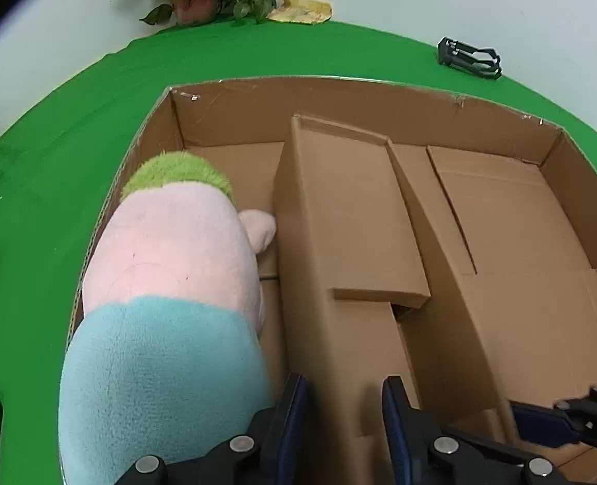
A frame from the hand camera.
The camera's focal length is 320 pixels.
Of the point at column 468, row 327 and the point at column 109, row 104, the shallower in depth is the point at column 468, row 327.
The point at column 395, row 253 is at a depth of 16.6 centimeters.
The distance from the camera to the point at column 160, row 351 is 9.4 centimeters.
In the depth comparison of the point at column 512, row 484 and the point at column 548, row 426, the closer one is the point at column 512, row 484.
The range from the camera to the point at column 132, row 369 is 8.6 centimeters.
